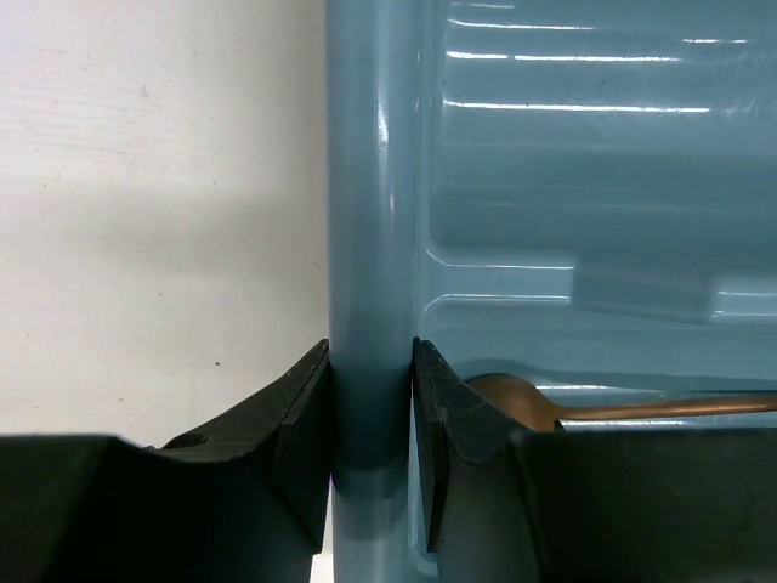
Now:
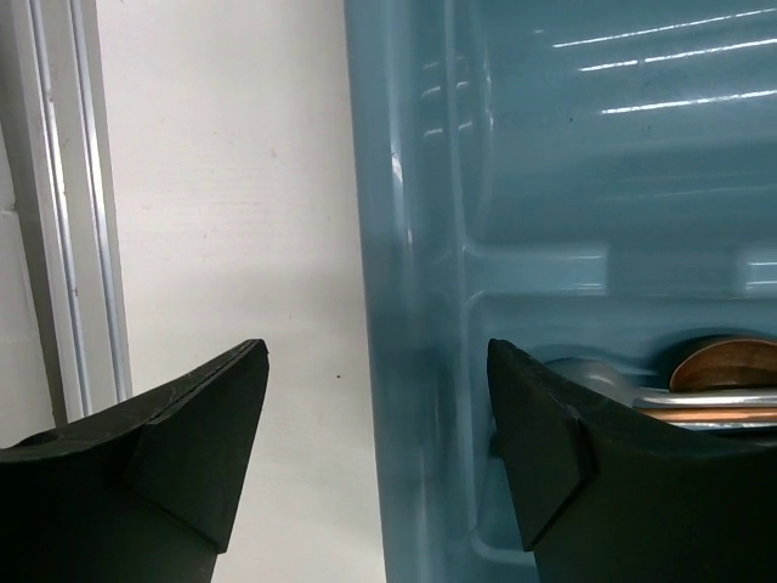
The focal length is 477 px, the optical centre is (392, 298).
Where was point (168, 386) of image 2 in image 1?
on the gripper
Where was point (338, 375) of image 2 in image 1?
[217, 363]
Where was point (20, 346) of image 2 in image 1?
out of view
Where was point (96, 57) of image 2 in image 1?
out of view
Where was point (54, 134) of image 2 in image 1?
out of view
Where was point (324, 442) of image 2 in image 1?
hidden
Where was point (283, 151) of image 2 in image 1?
[161, 90]
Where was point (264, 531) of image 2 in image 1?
hidden
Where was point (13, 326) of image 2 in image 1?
out of view
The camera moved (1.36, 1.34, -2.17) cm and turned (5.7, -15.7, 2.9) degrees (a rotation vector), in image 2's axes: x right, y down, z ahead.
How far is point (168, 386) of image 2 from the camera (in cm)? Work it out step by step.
Match in image 1: it moves with the camera, so can't triangulate
Depth by eye ≈ 10.4 cm
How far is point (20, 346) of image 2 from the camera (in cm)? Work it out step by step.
Match in image 1: out of view, so can't triangulate
Depth by eye ≈ 34.9 cm
